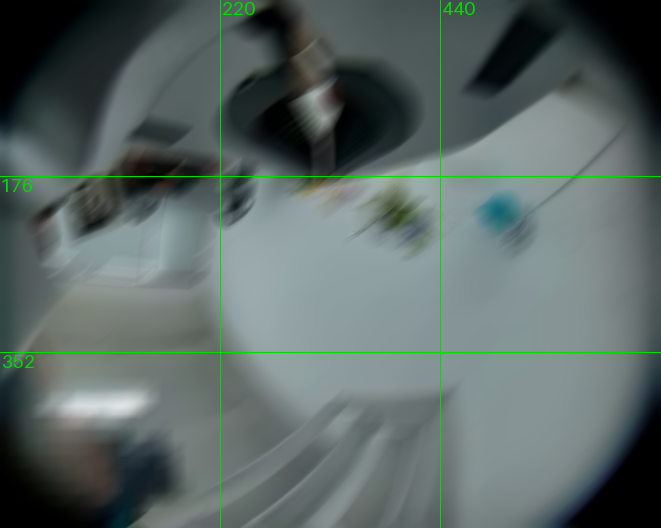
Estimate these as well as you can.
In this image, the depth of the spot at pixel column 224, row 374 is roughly 1792 mm.
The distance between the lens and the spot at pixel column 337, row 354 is 832 mm.
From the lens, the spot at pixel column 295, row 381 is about 990 mm away.
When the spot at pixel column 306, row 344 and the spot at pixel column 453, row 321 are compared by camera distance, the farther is the spot at pixel column 306, row 344.
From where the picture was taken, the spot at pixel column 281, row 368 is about 1072 mm away.
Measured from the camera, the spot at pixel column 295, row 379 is 992 mm away.
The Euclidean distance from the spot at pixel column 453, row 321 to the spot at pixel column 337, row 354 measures 632 mm.
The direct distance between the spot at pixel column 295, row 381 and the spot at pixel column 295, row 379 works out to 19 mm.
